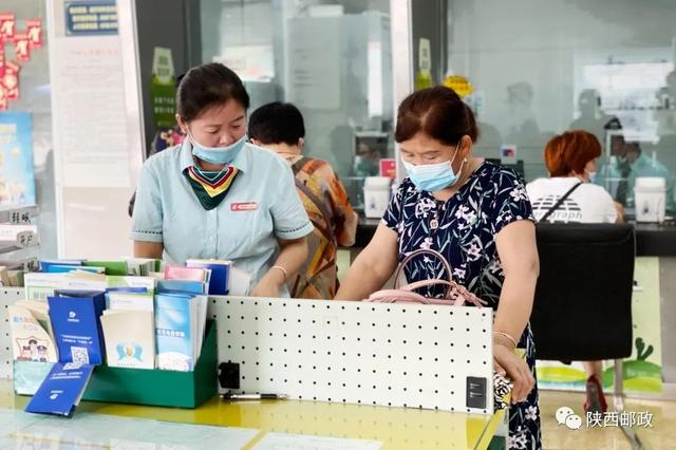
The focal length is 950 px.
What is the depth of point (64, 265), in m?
2.387
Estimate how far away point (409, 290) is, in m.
2.336
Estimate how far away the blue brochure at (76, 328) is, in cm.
223.4
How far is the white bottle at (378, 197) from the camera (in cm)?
534.8
